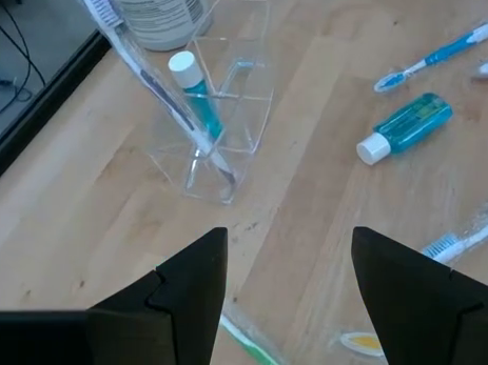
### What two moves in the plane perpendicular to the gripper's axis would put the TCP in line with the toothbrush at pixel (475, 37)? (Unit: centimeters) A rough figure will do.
22 cm to the right, then 7 cm up

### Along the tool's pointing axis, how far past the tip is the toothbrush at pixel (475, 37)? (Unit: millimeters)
285 mm

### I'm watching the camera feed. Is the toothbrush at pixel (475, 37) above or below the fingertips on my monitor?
above

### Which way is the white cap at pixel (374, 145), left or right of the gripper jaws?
right

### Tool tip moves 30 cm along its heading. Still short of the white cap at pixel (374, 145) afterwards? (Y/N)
N

